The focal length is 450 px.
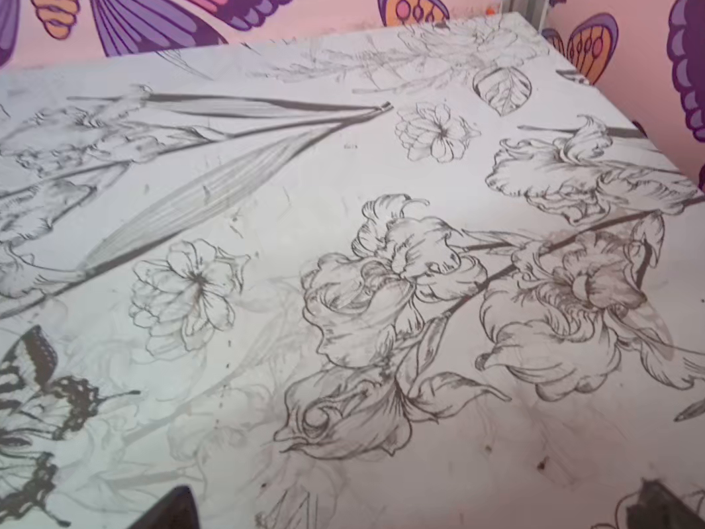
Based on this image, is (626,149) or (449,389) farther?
(626,149)

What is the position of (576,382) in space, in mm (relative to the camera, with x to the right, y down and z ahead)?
(97, 47, 180)

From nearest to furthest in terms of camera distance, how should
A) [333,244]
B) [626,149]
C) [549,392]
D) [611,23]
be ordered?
[549,392] → [333,244] → [626,149] → [611,23]

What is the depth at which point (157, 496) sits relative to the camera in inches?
6.77

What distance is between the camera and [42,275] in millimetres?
242

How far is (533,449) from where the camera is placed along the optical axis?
0.166 meters

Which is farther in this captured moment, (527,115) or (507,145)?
(527,115)

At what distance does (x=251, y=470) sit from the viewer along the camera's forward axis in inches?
6.85

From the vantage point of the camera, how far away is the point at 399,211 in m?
0.253

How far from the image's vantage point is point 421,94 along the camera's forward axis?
328mm

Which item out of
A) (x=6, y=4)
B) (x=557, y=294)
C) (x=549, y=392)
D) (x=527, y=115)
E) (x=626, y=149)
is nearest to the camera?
(x=549, y=392)

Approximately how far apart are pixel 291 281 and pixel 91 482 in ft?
0.344

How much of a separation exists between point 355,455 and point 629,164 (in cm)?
23.6

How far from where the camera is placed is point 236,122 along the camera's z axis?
31.8cm

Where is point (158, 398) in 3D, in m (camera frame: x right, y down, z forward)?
(-0.077, 0.051, 0.196)

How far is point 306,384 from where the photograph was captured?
19.3cm

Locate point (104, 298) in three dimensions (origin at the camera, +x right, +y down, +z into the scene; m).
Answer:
(-0.115, 0.015, 0.231)

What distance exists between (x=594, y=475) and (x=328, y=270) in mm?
144

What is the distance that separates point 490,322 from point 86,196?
9.27 inches

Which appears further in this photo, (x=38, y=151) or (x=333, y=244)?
(x=38, y=151)

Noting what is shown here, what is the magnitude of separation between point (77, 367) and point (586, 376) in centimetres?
21.8

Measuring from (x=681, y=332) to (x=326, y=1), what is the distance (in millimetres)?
385

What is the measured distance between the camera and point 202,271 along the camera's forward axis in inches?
9.33
